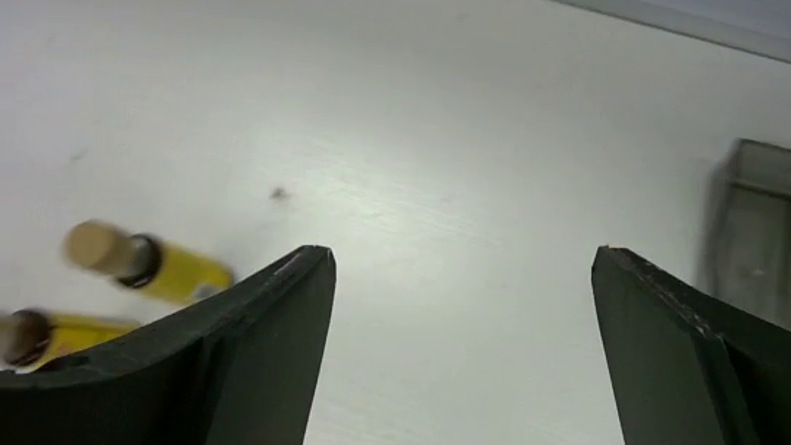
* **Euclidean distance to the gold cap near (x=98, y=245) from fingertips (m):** 0.266
